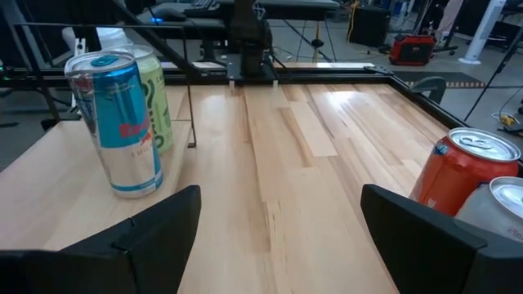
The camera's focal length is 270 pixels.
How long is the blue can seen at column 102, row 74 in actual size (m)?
Around 0.139 metres
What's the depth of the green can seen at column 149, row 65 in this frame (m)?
Around 0.272 metres
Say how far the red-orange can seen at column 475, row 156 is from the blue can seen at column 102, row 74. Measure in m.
Around 0.313 metres
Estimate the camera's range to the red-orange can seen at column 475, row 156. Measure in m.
Around 0.226 metres
